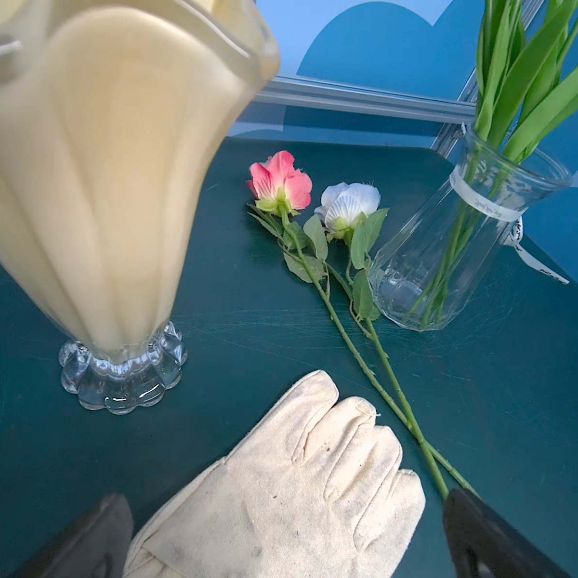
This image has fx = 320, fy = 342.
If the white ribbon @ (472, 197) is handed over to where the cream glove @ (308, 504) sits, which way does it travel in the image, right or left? left
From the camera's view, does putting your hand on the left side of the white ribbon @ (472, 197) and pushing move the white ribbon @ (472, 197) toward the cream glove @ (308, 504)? no
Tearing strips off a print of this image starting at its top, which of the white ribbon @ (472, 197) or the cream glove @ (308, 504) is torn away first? the white ribbon
